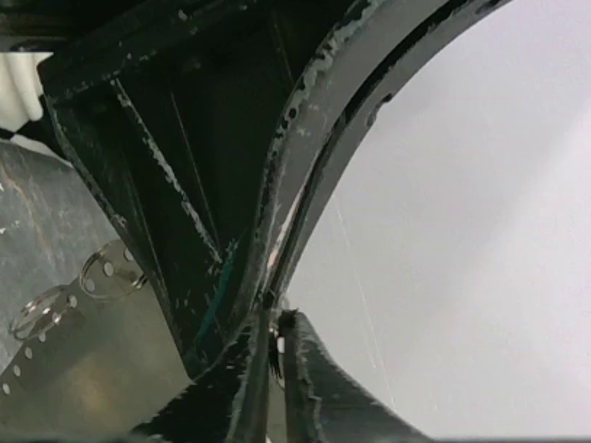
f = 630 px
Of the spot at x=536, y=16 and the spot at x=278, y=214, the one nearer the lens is the spot at x=278, y=214.
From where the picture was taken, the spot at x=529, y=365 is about 73 cm away.
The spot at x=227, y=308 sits 15 cm from the camera.
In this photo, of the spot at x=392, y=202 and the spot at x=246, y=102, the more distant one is the spot at x=392, y=202.
